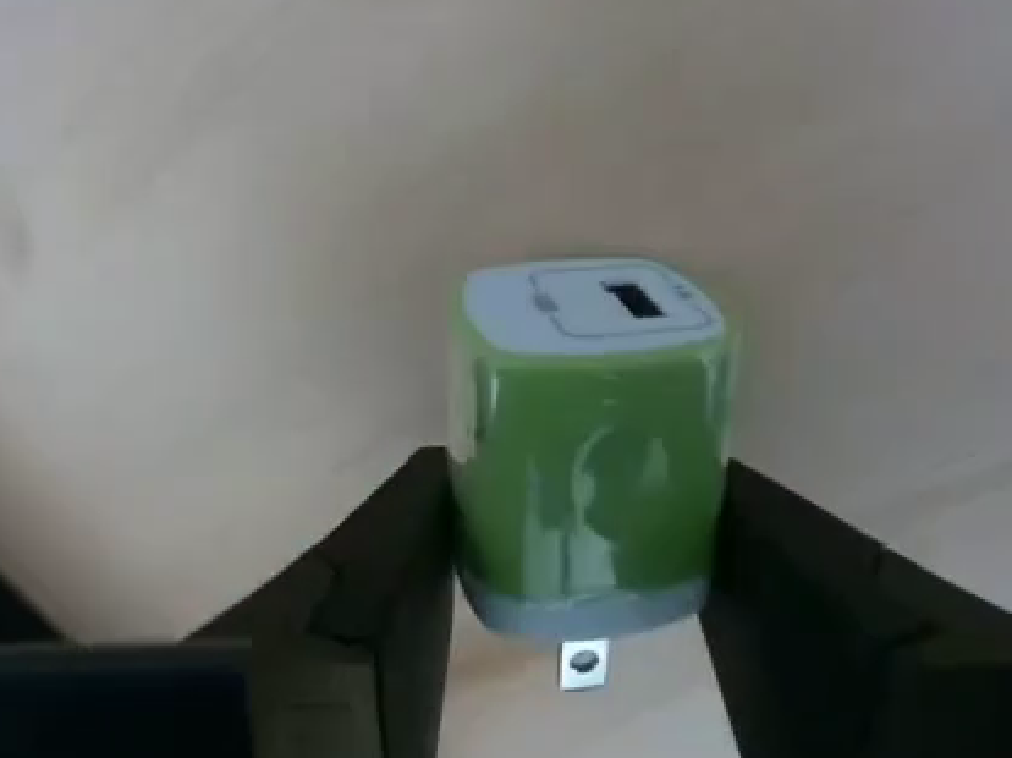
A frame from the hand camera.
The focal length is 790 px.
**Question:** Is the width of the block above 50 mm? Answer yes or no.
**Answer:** no

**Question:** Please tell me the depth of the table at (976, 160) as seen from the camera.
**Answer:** Its depth is about 82 mm.

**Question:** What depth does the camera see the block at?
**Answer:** About 77 mm from the camera.

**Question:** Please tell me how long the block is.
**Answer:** That's around 42 mm.

